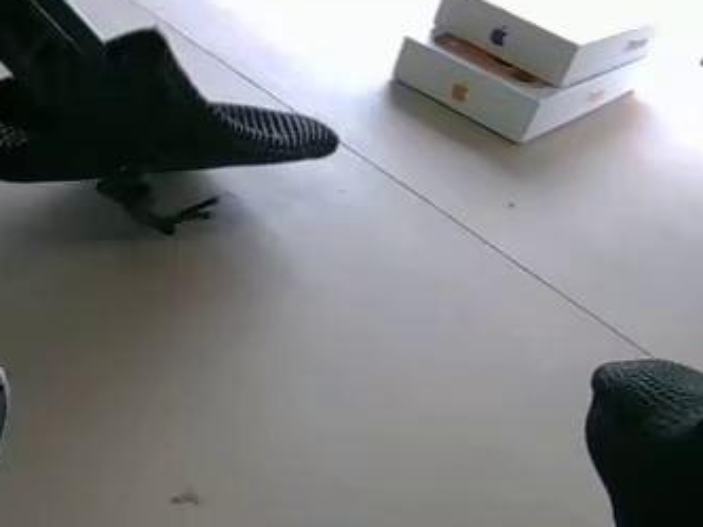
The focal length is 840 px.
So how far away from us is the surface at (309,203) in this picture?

15 inches

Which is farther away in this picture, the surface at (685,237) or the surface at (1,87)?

the surface at (685,237)

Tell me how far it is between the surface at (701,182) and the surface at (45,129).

15 inches

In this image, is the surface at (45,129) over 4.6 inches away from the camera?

yes

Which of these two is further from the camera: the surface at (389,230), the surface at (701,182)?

the surface at (701,182)

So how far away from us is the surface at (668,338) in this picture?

14 inches

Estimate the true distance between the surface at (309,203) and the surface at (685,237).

8 inches

